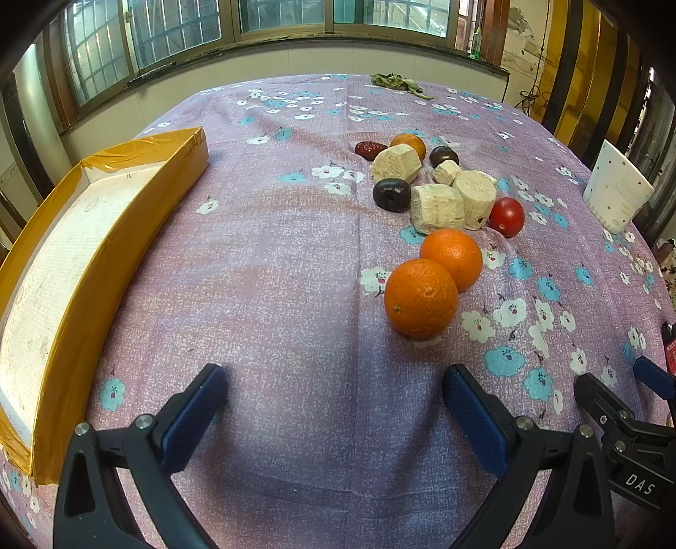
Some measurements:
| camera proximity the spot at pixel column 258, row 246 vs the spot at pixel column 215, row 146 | The spot at pixel column 258, row 246. |
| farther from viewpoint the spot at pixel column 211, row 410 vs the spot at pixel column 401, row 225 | The spot at pixel column 401, row 225. |
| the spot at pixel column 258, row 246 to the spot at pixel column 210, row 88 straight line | 64.5 centimeters. |
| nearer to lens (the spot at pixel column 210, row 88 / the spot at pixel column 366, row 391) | The spot at pixel column 366, row 391. |
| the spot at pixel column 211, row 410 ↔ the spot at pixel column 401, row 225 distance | 15.0 centimeters. |
